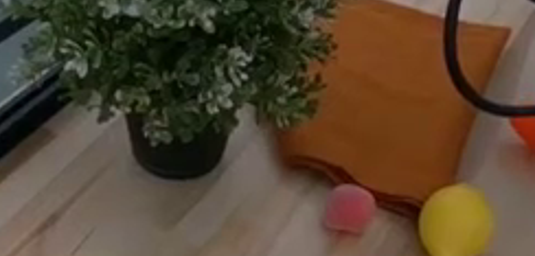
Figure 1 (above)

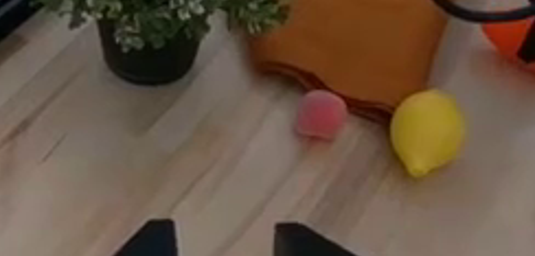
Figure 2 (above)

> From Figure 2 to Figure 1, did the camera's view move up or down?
up
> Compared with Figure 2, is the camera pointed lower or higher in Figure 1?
higher
